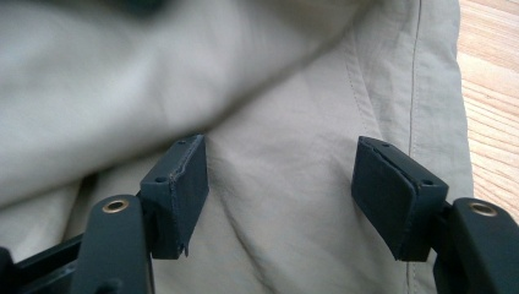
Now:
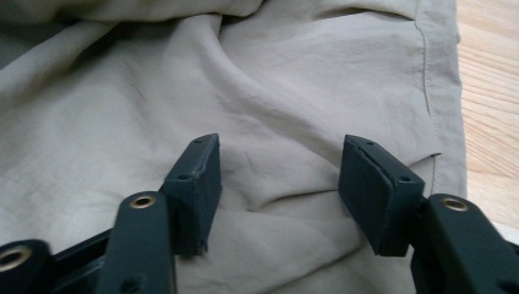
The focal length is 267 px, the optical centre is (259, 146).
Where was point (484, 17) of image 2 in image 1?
[497, 49]
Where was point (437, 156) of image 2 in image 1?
hidden
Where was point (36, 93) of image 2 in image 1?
out of view
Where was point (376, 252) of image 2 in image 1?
on the gripper
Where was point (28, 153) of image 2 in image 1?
out of view
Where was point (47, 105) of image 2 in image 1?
out of view
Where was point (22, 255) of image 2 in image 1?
on the gripper
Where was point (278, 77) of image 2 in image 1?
[263, 121]
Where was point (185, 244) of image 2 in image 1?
on the gripper
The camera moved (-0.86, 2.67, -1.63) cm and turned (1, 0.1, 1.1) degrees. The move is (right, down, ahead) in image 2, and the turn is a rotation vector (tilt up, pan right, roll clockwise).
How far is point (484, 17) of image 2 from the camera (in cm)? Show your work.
Same point in image 1: (497, 49)
Lens distortion: small
Without the rotation = (497, 49) rotated by (-1, -0.1, -1.1) degrees = (493, 50)
Parallax in y = 50 - 17 = 33 px
Pixels from centre = 50 - 146 = -96 px
Depth = (focal length · move down - pixels from centre · move ahead) / parallax = (267 · 2.67 - (-96) · (-1.63)) / 33 = (712.89 - 156.48) / 33 = 556.41 / 33 = 16.9 cm
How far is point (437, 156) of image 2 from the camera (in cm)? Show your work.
Same point in image 1: hidden, so can't triangulate
Depth ≈ 10.0 cm
